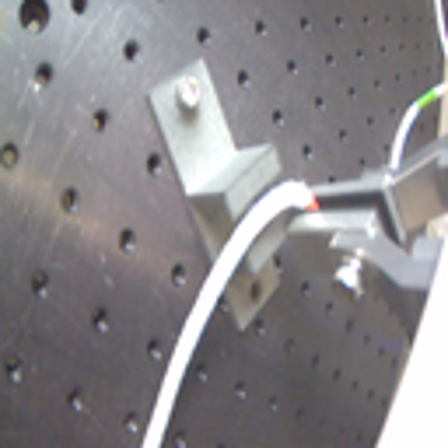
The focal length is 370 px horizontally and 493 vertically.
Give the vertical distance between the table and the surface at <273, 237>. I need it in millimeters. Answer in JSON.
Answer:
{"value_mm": 28}
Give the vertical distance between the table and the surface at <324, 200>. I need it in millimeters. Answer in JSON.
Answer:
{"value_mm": 43}
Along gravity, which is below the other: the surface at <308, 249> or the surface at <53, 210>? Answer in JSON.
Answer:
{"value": "surface at <53, 210>"}
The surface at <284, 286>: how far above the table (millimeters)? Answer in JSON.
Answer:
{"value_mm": 0}
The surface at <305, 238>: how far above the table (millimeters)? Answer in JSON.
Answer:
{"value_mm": 44}
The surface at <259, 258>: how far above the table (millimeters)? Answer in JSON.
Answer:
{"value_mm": 28}
